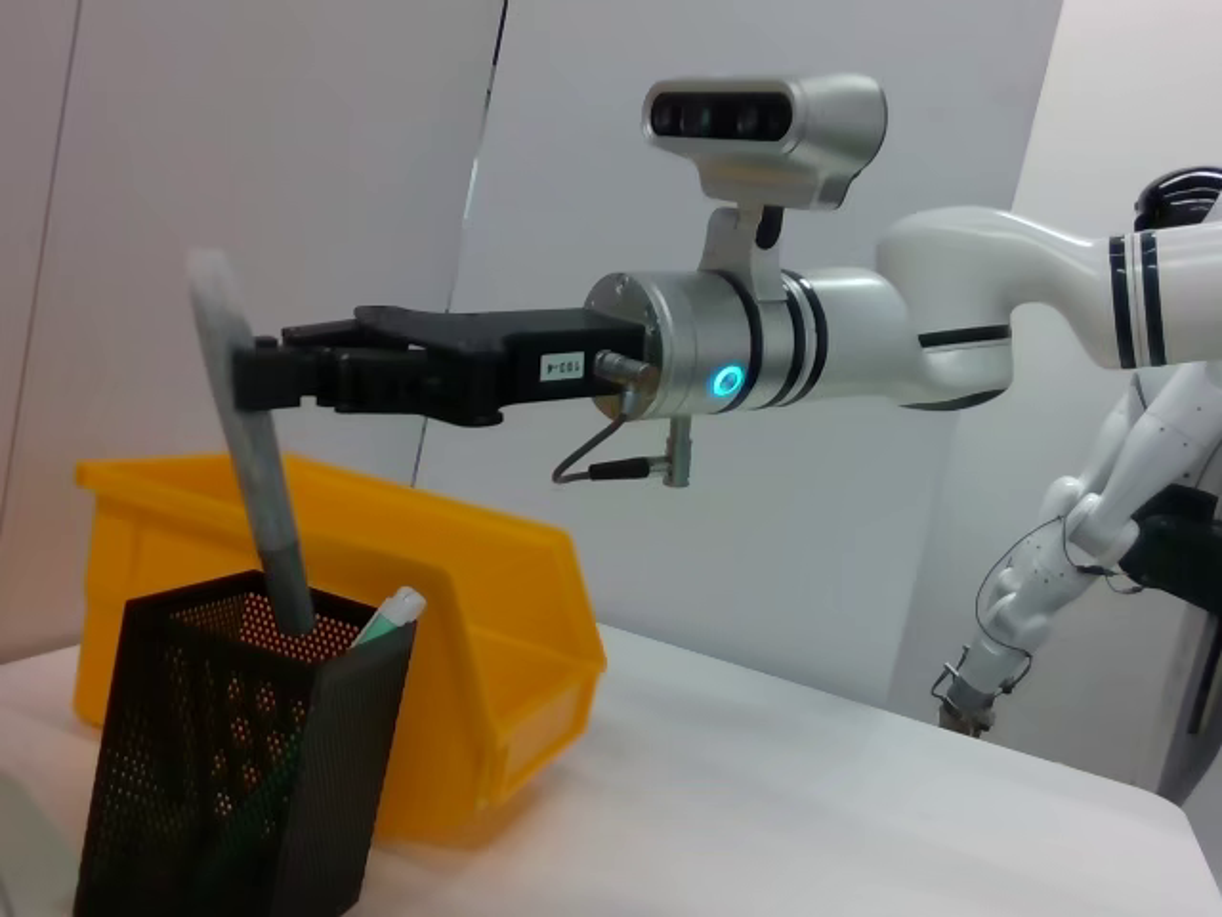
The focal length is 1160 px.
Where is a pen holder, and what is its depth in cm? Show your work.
Position in the image: (249, 734)
Endpoints: (103, 732), (381, 783)
Apparent size = sqrt((381 - 103)^2 + (783 - 732)^2) = 283 px
True size: about 9.5 cm
Distance = focal length * true size / apparent size = 1160 * 9.5 / 283 = 38.9 cm
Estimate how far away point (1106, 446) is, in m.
2.126
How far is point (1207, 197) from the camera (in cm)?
194.3
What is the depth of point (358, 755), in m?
0.400
